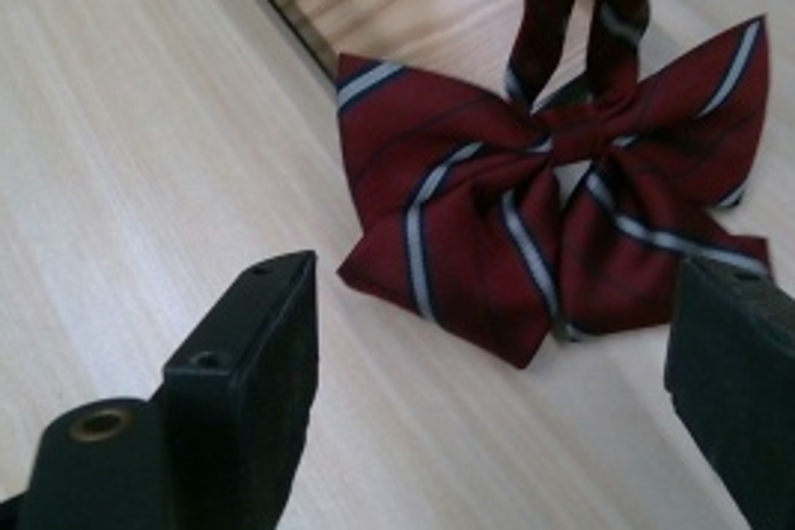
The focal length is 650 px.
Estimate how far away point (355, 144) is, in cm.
18.1
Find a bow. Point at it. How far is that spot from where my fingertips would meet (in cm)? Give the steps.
Where the fingertips would meet: at (482, 287), depth ≈ 11.2 cm
Bow: at (561, 224), depth ≈ 19.5 cm
Forward = object depth - fingertip depth = 19.5 - 11.2 = 8.3 cm
Right of the fingertips ≈ 3.0 cm
Down from the fingertips ≈ -1.4 cm
Total distance = √(forward² + right² + down²) = √(8.3² + 3.0² + (-1.4)²) = 8.9 cm
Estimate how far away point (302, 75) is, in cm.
24.4
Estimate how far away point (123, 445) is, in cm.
6.4
